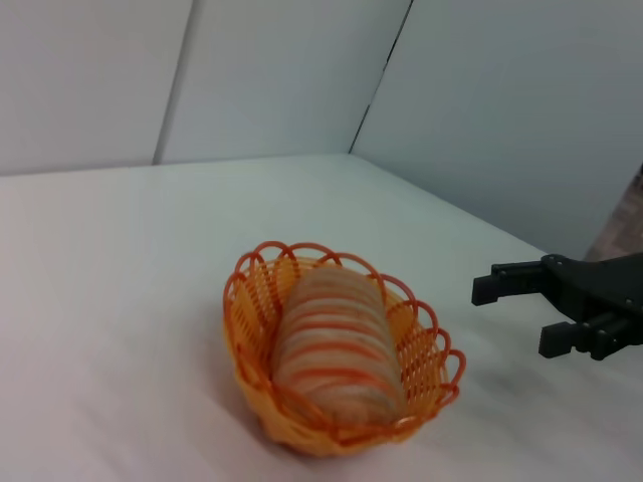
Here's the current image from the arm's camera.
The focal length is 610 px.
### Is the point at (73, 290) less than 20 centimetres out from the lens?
no

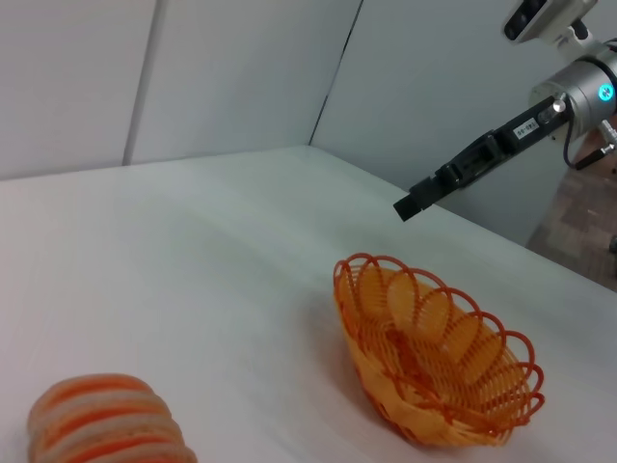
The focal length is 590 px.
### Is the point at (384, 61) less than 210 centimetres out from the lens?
yes

